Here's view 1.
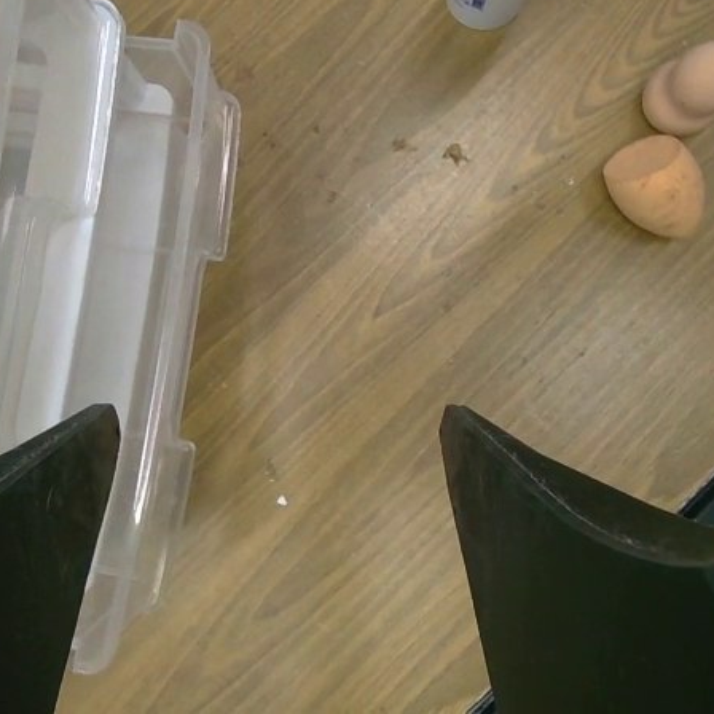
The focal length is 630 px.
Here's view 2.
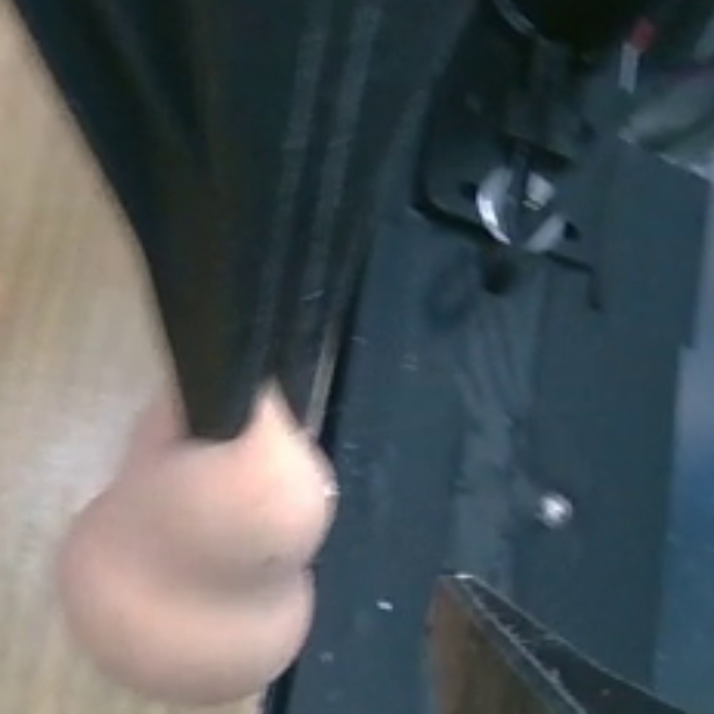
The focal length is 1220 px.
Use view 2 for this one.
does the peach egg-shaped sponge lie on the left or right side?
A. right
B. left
B

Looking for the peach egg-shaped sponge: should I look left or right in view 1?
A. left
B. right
B

